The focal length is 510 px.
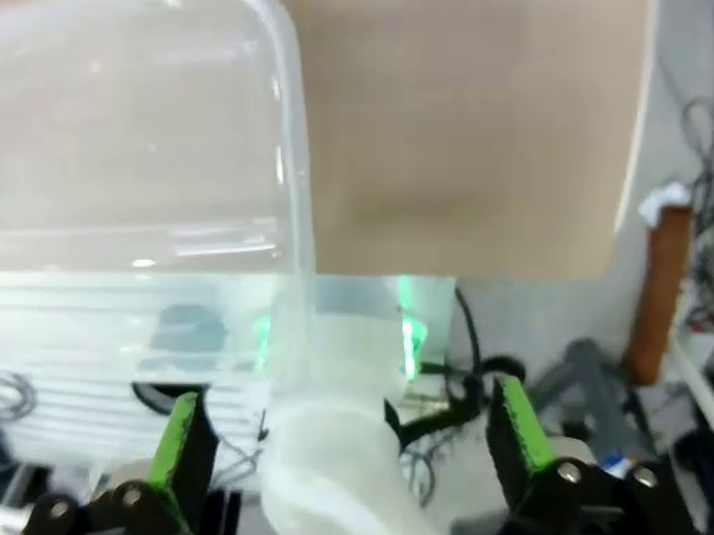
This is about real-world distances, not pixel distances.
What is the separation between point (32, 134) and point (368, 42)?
0.763 feet

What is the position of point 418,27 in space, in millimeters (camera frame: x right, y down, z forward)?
(36, -138, 268)

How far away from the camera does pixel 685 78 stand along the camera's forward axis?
107.3 cm

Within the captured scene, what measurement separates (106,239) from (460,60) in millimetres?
267

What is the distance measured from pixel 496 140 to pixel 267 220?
15.6cm

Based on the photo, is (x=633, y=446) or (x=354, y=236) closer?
(x=354, y=236)

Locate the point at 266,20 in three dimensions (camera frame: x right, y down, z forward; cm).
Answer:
(-4.9, -13.8, 25.7)

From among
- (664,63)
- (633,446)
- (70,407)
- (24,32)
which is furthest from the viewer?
(633,446)

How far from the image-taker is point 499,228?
1.091 feet

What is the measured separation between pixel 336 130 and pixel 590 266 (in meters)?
0.207

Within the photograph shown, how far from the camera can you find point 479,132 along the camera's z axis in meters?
0.299

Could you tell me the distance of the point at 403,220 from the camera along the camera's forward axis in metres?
0.329

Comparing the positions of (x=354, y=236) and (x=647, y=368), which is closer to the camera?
(x=354, y=236)

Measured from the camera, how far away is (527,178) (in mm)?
314

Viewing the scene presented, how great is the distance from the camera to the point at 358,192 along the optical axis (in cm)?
31.9

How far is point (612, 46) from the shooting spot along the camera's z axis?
0.880 ft

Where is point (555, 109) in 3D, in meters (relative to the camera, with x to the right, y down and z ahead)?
(0.124, -0.099, 0.291)

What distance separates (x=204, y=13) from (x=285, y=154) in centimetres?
9.9

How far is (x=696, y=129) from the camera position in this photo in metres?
1.140

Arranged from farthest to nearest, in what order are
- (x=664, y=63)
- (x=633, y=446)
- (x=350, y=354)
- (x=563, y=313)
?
1. (x=563, y=313)
2. (x=633, y=446)
3. (x=664, y=63)
4. (x=350, y=354)

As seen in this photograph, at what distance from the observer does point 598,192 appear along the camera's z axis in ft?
1.043

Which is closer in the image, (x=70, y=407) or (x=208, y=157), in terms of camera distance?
(x=208, y=157)

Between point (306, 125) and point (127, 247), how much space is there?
15.7cm
